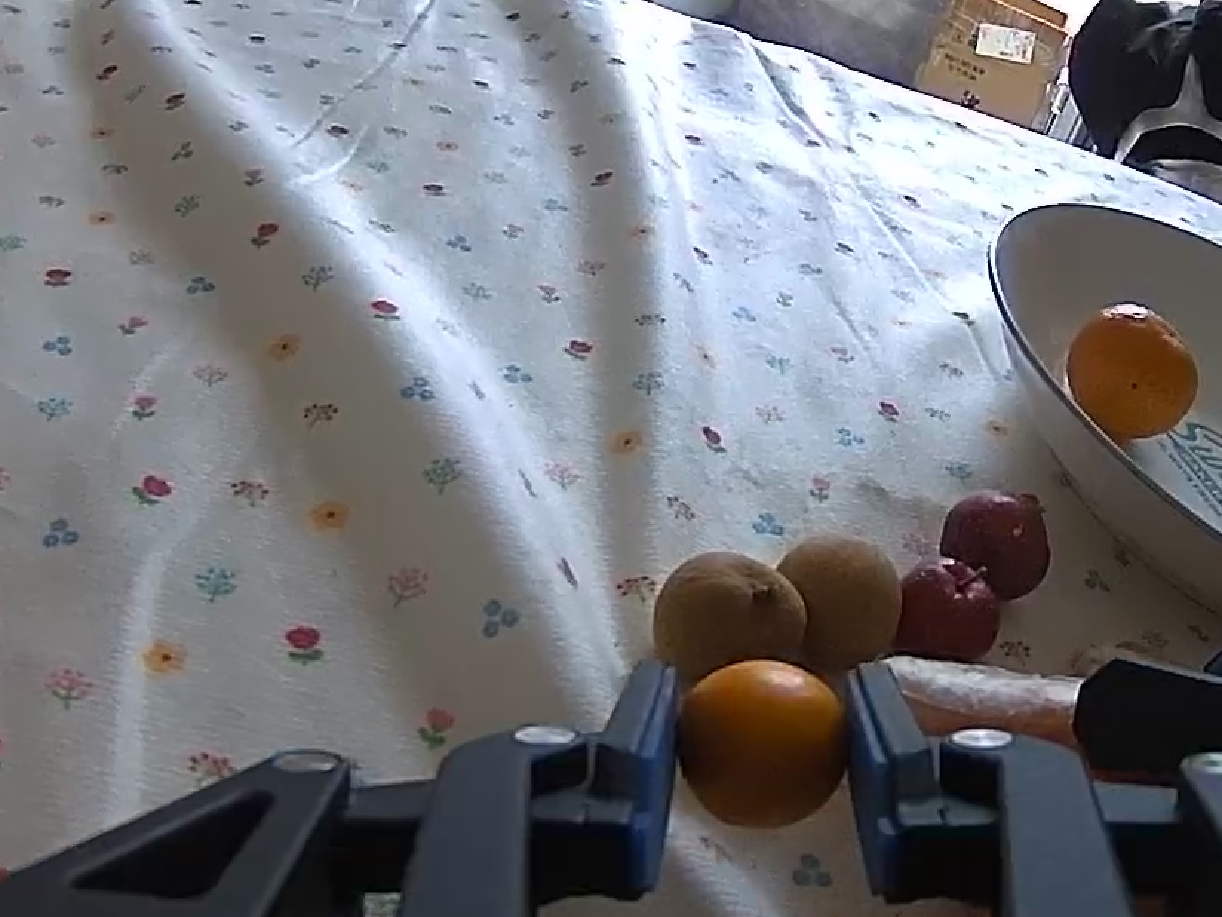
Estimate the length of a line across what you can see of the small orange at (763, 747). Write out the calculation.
Real size ≈ 2.1 cm
Opposite edges: (763, 659), (763, 828)
Size in pixels = 828 - 659 = 169 px
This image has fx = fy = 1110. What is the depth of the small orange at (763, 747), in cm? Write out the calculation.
Depth = focal length * real size / size in pixels = 1110 * 2.1 / 169 = 13.8 cm
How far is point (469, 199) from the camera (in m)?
0.314
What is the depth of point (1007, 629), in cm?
24.7
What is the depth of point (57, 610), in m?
0.163
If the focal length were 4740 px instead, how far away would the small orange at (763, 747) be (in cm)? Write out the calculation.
Depth = focal length * real size / size in pixels = 4740 * 2.1 / 169 = 58.9 cm
